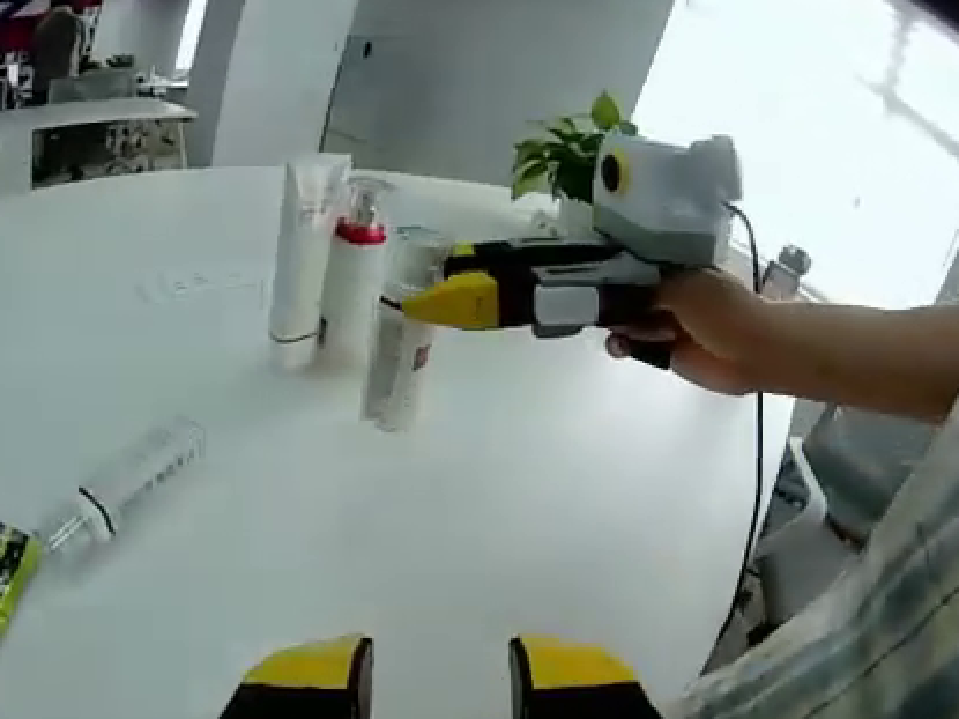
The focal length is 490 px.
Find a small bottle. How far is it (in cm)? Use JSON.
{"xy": [403, 343], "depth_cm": 27.3}
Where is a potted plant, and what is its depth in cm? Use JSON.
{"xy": [553, 162], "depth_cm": 95.9}
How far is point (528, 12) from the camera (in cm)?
203.9
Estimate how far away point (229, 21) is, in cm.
178.1
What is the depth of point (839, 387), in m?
0.22
